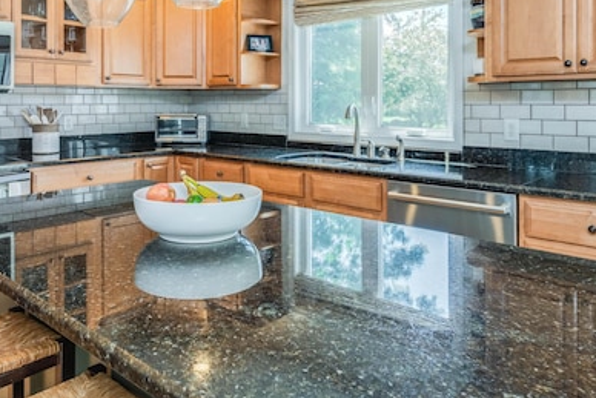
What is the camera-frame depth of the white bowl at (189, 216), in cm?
126.8
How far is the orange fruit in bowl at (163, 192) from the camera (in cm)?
134.8
